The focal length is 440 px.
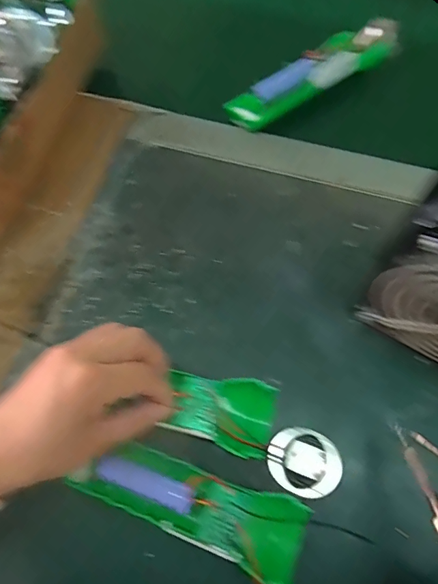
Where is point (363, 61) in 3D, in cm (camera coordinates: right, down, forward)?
(13.4, -21.4, 40.5)

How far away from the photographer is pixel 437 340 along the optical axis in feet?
0.989

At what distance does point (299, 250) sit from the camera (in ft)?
1.211

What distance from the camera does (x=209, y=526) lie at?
281mm

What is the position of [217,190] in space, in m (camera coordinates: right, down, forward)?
(-0.002, -0.092, 0.397)

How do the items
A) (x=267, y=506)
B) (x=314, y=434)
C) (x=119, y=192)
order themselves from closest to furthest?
(x=267, y=506), (x=314, y=434), (x=119, y=192)

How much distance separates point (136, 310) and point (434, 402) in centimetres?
24.0

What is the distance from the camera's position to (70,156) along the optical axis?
0.403 metres

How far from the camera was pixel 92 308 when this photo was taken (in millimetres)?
361

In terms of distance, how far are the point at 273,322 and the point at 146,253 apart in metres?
0.124

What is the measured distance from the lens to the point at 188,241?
378 mm

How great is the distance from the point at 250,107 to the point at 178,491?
0.330 m

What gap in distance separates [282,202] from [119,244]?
148mm

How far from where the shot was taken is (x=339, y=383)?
34.0 centimetres

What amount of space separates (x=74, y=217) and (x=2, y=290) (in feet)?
0.289

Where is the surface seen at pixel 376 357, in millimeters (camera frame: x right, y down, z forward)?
(122, 51, 339)

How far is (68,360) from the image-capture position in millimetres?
247

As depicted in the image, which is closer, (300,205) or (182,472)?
(182,472)

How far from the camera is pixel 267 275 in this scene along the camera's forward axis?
362mm

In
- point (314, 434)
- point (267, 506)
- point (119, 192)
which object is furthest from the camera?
point (119, 192)

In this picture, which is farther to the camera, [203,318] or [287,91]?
[287,91]

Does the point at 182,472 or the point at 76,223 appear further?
the point at 76,223

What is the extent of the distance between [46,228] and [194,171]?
14.4 centimetres
